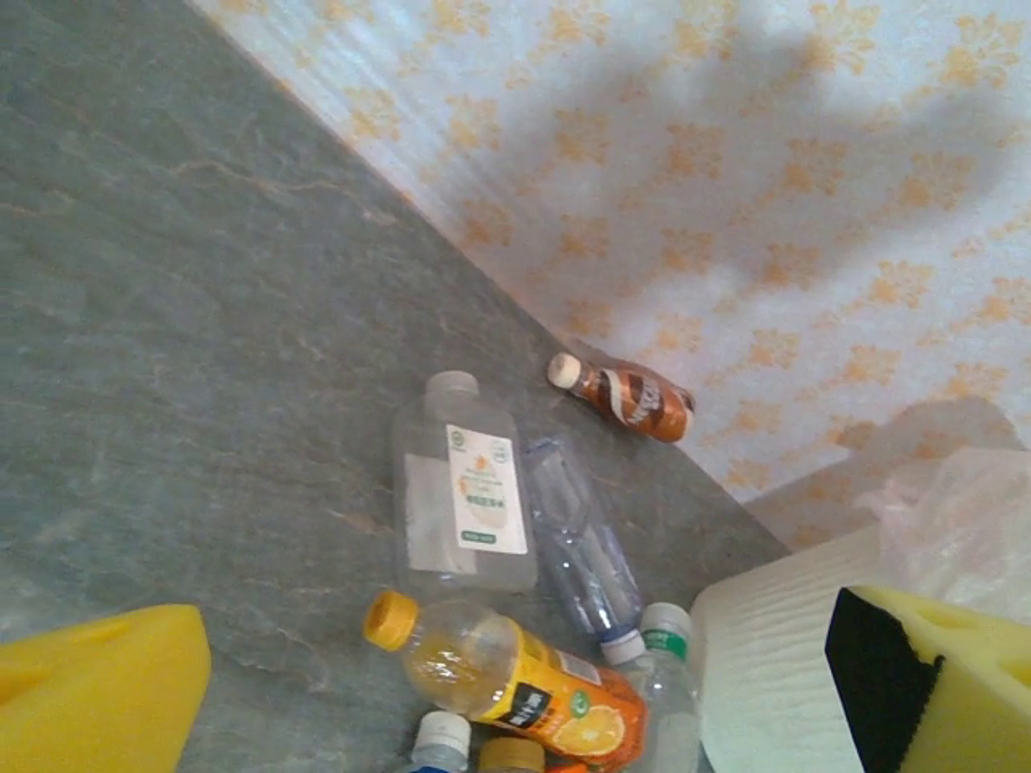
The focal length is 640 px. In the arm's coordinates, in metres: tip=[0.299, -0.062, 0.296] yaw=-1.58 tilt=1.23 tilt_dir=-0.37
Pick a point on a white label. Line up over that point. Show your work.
White label: pixel (485, 490)
Where the gripper would land: (48, 767)
Offset right in the picture ≈ 0.186 m
Offset up in the picture ≈ 0.172 m
Picture right, in the arm's axes = (cos(yaw), sin(yaw)) = (cos(-1.58), sin(-1.58)) = (-0.009, -1.000)
Picture up, in the arm's axes = (-sin(yaw), cos(yaw)) = (1.000, -0.009)
Move = offset right · picture right + offset up · picture up = 0.186 · (-0.009, -1.000) + 0.172 · (1.000, -0.009) = (0.170, -0.188) m
New position = tip + move = (0.299, -0.062) + (0.170, -0.188) = (0.469, -0.250) m
Distance to move = √(0.170² + (-0.188)²) = 0.253 m
Lined up already (within 0.02 m)? 0.253 ≥ 0.02, so no
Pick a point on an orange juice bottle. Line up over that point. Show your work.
Orange juice bottle: pixel (471, 659)
Where the gripper would land: (48, 767)
Offset right in the picture ≈ 0.179 m
Offset up in the picture ≈ 0.061 m
Picture right, in the arm's axes = (cos(yaw), sin(yaw)) = (cos(-1.58), sin(-1.58)) = (-0.009, -1.000)
Picture up, in the arm's axes = (-sin(yaw), cos(yaw)) = (1.000, -0.009)
Move = offset right · picture right + offset up · picture up = 0.179 · (-0.009, -1.000) + 0.061 · (1.000, -0.009) = (0.059, -0.180) m
New position = tip + move = (0.299, -0.062) + (0.059, -0.180) = (0.358, -0.242) m
Distance to move = √(0.059² + (-0.180)²) = 0.189 m
Lined up already (within 0.02 m)? 0.189 ≥ 0.02, so no
